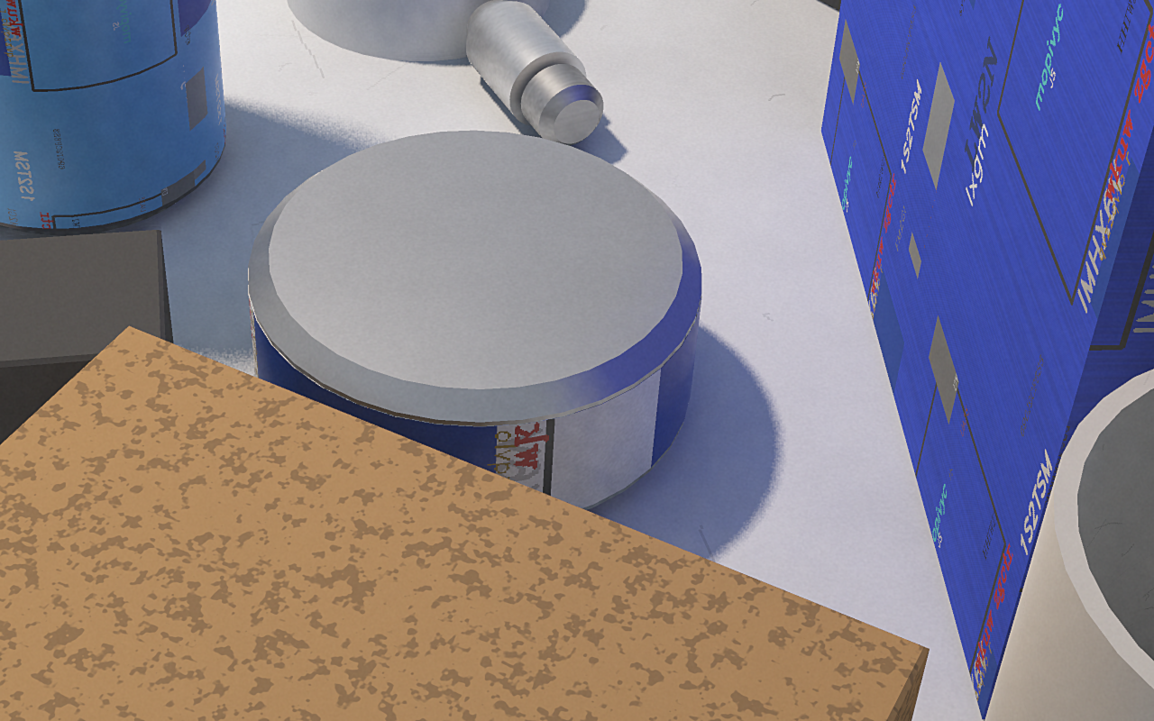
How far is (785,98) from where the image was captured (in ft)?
1.58

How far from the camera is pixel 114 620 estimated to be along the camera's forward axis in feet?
0.98

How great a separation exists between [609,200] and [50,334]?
0.353 feet

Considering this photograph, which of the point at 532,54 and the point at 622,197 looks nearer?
the point at 622,197

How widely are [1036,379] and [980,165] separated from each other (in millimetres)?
46

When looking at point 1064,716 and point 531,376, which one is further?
point 531,376

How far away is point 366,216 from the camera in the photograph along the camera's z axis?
38.2 cm

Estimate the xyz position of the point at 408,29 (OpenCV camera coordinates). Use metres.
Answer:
(-0.040, -0.079, 0.480)

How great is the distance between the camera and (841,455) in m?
0.39

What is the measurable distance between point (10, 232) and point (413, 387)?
0.13m

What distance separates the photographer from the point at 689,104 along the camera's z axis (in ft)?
1.57

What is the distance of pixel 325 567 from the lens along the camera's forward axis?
309 millimetres

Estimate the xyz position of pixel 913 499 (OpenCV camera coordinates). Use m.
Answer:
(0.064, 0.026, 0.382)

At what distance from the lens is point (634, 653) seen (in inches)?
11.79

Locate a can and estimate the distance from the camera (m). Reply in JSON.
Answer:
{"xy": [486, 305], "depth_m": 0.364}

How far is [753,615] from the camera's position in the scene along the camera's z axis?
306 millimetres

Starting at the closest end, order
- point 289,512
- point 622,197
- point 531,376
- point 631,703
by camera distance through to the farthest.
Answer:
1. point 631,703
2. point 289,512
3. point 531,376
4. point 622,197

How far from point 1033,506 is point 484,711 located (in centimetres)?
9.1
